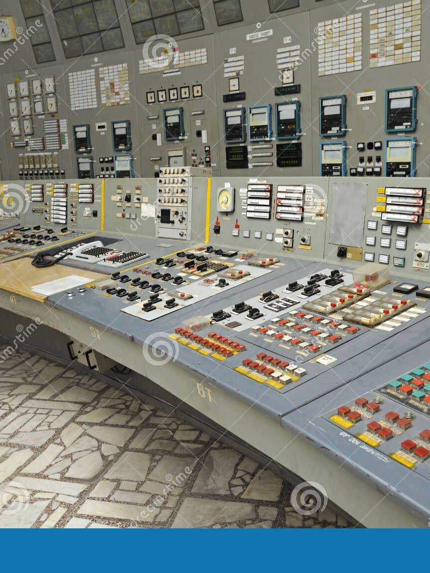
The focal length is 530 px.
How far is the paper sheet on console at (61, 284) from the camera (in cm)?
303.9
